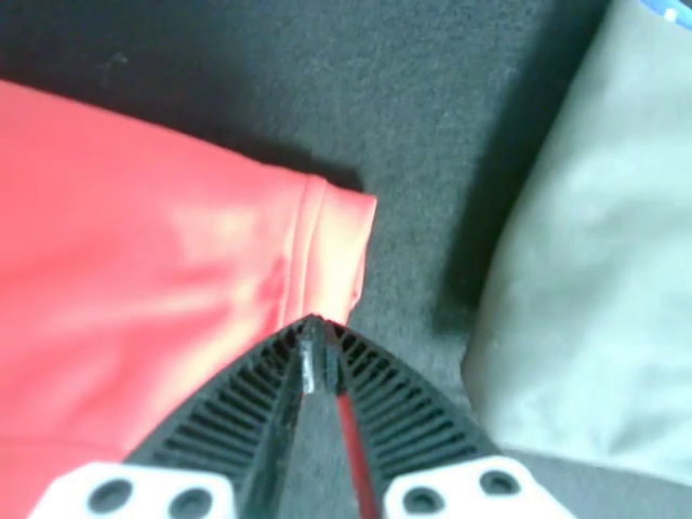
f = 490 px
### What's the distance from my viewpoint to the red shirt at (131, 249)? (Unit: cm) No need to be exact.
It's 18 cm away.

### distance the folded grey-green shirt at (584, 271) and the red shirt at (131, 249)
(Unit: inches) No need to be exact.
Around 6 in, point to point.

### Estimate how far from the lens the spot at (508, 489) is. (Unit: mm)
The spot at (508, 489) sits about 78 mm away.

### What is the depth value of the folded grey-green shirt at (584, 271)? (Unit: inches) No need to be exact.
That's 7 in.

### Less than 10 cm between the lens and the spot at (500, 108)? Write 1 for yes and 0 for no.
0

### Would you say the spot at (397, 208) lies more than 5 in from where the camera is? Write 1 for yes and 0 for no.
1

